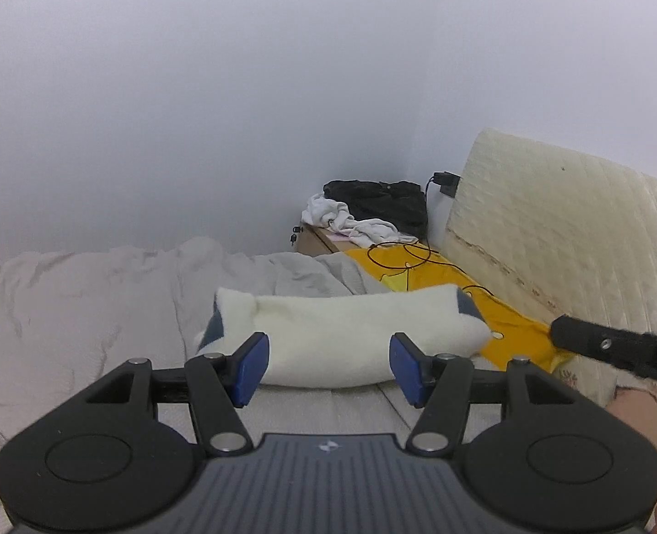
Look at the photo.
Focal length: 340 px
(1) How far away from the viewer does the point at (393, 61) sit? Roughly is fine. Answer in a sentence.
Solution: It's roughly 1299 millimeters from the lens.
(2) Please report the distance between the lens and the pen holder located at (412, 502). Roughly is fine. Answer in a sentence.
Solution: I can't spot any pen holder.
(3) How far is the grey bed sheet located at (79, 320) from where the picture was taken? Roughly is fine. Answer in a sentence.
Solution: I'd say 566 millimeters.
(4) Next, the distance between the point at (449, 289) and the folded white fleece garment located at (345, 334). Roughly is fine. Tell me briefly.
Solution: Best guess: 238 millimeters.
(5) What's the distance to the cream quilted headboard located at (560, 238) from the camera position? Roughly is fine. Tell me briefly.
Solution: Depth: 735 millimeters.
